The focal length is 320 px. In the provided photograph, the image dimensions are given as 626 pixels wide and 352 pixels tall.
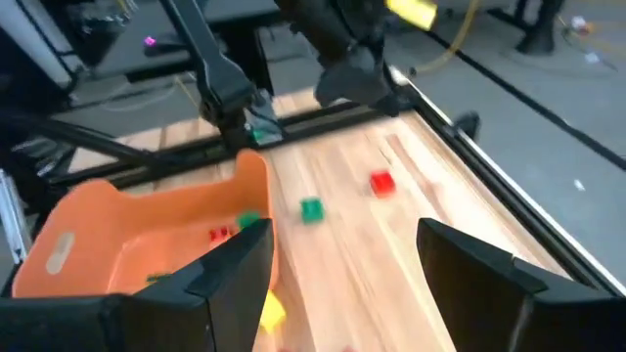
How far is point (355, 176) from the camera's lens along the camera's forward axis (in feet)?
1.783

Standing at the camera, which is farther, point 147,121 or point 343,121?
point 147,121

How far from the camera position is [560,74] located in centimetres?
218.0

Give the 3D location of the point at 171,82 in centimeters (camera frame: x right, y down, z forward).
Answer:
(-126.1, -80.2, 269.6)

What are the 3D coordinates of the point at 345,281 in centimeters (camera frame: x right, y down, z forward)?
(3.5, 13.7, 41.4)

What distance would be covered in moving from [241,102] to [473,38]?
9.331 ft

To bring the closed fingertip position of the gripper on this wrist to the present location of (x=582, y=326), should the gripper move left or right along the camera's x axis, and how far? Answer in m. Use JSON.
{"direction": "right", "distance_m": 0.029}

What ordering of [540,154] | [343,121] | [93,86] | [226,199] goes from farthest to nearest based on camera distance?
[93,86], [540,154], [343,121], [226,199]

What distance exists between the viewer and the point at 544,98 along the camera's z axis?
6.624ft

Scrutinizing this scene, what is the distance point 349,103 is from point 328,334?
1.481 feet

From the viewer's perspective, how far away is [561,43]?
248.2 centimetres

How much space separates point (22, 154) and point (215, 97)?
344 millimetres

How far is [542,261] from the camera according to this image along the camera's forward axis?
1.310 ft

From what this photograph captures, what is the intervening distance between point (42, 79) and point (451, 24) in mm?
3546

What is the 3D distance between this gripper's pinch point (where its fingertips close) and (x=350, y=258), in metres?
0.342

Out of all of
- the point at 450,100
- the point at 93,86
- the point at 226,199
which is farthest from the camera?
the point at 93,86

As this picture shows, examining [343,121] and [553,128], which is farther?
[553,128]

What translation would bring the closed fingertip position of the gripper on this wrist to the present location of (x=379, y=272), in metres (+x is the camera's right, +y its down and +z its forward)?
(0.068, 0.108, 0.307)

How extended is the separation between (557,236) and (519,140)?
1627mm

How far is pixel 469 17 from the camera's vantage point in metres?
2.998

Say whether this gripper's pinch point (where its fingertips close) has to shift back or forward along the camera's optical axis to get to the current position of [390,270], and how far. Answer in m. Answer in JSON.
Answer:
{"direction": "forward", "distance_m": 0.307}

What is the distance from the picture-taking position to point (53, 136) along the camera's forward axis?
0.487 m

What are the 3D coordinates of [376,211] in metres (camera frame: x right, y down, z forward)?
(0.087, 0.054, 0.486)

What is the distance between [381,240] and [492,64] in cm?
247.8

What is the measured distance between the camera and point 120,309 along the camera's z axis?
0.037 meters

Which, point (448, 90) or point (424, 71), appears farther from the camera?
point (424, 71)

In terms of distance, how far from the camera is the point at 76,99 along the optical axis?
8.835 feet
